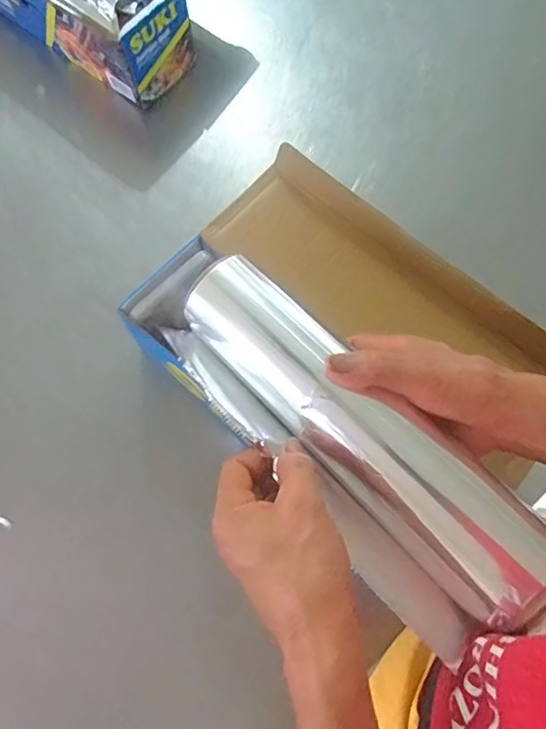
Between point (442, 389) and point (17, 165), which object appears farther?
point (17, 165)

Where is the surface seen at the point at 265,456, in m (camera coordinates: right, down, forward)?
(-0.006, 0.063, 0.372)

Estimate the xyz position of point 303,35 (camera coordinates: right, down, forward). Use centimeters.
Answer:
(3.9, -42.9, 65.9)

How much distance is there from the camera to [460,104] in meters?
0.696

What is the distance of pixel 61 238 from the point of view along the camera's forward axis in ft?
1.933

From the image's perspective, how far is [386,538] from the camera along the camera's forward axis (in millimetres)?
370

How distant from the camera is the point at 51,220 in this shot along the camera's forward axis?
1.954 feet

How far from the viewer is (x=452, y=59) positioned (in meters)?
0.698

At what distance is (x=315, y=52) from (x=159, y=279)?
0.411m

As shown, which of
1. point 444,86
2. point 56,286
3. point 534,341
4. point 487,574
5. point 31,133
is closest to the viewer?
point 487,574

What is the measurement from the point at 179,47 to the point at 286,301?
1.372ft

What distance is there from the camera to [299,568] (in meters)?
0.295

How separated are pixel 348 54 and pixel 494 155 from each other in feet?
0.779

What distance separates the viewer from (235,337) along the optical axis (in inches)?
16.21

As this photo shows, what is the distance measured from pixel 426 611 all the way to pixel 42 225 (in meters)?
0.543

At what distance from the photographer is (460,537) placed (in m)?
0.349

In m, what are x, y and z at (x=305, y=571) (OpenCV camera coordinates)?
(0.017, 0.112, 0.294)

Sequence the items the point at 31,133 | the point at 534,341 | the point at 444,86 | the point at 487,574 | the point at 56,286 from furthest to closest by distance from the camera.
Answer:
1. the point at 444,86
2. the point at 31,133
3. the point at 56,286
4. the point at 534,341
5. the point at 487,574

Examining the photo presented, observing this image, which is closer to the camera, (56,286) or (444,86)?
(56,286)

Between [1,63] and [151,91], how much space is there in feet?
0.735

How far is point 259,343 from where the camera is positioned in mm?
407

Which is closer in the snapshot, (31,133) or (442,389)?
(442,389)

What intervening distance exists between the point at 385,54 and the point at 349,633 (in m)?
0.712
